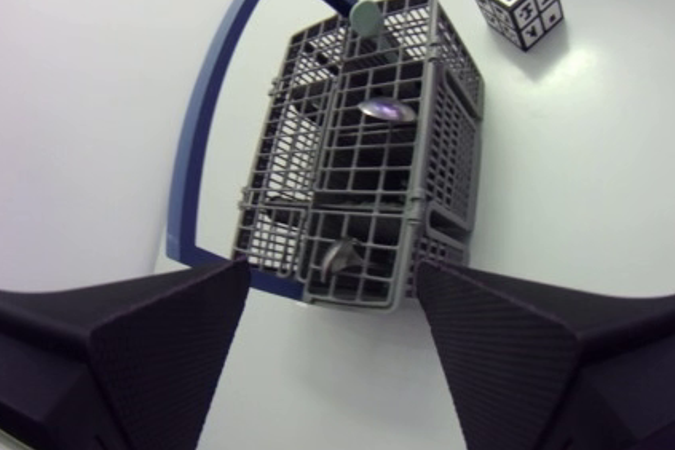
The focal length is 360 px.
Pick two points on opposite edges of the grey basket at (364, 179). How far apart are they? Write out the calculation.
Actual size ≈ 17.6 cm
Edge pixels: (262, 133), (477, 160)
Size in the image = √((477 - 262)² + (160 - 133)²) = 217 px
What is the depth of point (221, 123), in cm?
59.2
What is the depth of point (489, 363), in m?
0.06
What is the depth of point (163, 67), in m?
0.62
